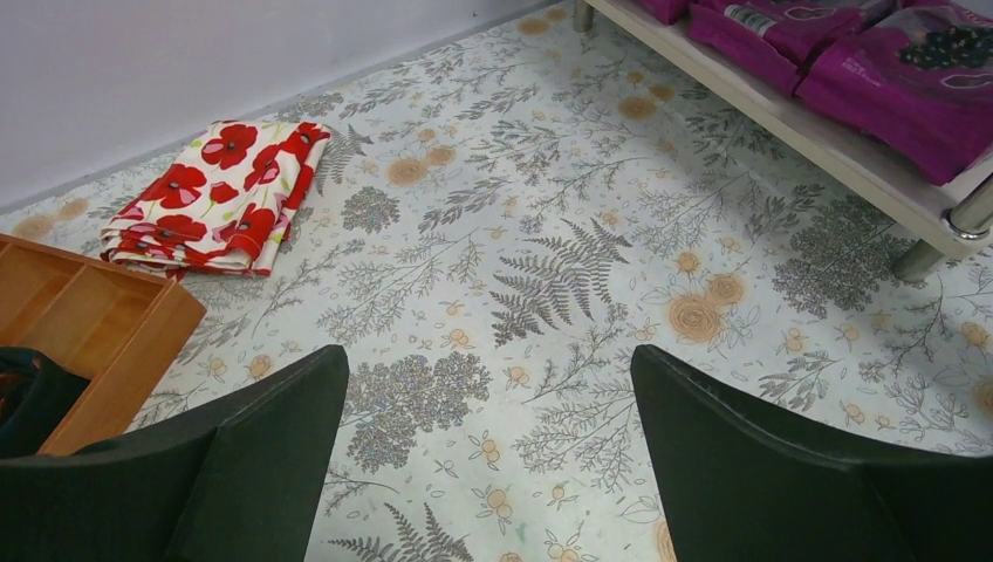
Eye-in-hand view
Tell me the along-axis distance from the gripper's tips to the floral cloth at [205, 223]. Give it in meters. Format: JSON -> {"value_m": 0.262}
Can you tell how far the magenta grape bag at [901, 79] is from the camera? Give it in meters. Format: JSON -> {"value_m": 0.368}
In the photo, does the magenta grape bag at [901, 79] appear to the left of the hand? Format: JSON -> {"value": false}
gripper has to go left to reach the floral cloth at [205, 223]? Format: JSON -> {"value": true}
